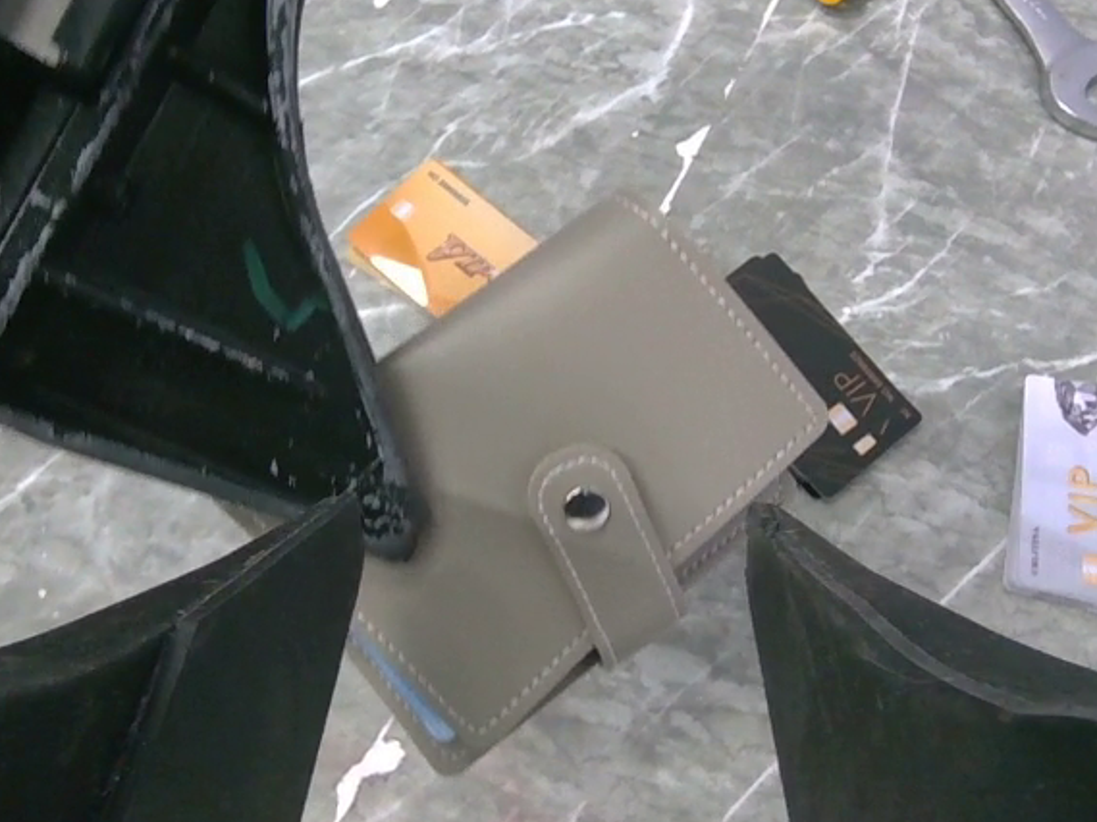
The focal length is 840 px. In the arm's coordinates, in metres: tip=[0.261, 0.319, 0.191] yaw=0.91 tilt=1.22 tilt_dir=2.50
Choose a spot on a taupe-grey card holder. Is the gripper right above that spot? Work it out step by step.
Taupe-grey card holder: pixel (608, 410)
Spot straight below the gripper: (556, 539)
Offset right in the picture ~ 0.010 m
Offset up in the picture ~ 0.026 m
Picture right, in the arm's axes = (cos(yaw), sin(yaw)) = (cos(0.91), sin(0.91)) = (0.614, 0.790)
Picture up, in the arm's axes = (-sin(yaw), cos(yaw)) = (-0.790, 0.614)
Move = offset right * picture right + offset up * picture up = 0.010 * (0.614, 0.790) + 0.026 * (-0.790, 0.614) = (-0.014, 0.024) m
Goal = tip + move = (0.261, 0.319) + (-0.014, 0.024) = (0.247, 0.343) m
Length of the move = sqrt((-0.014)**2 + 0.024**2) = 0.028 m
Lined up (within 0.02 m)? 0.028 >= 0.02, so no
